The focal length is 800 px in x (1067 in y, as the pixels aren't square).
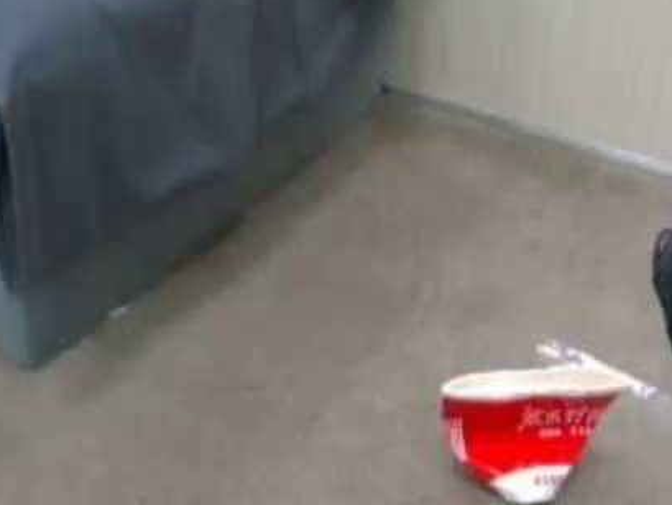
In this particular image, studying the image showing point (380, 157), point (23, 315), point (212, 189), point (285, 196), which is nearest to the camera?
point (23, 315)

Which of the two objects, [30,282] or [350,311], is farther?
[350,311]

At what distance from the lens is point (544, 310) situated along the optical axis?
927 mm

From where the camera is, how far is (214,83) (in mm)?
841

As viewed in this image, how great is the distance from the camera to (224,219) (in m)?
1.00

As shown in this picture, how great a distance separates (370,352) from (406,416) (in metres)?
0.09

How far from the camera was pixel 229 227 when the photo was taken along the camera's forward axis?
3.341 feet

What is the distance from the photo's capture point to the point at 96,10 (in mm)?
705

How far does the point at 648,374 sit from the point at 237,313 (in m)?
0.43

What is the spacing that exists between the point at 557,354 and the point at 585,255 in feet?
0.59

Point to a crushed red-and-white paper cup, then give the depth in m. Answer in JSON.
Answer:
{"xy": [528, 430], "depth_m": 0.696}

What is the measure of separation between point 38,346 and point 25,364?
0.02 metres

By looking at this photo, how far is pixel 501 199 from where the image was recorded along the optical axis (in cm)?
111.8

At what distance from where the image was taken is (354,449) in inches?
29.22

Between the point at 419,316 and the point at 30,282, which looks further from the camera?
the point at 419,316

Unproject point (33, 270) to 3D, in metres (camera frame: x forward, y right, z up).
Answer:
(0.674, -0.260, -0.012)

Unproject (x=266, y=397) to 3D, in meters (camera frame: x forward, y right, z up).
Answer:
(0.790, -0.069, -0.107)

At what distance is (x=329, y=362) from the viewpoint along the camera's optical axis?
837mm
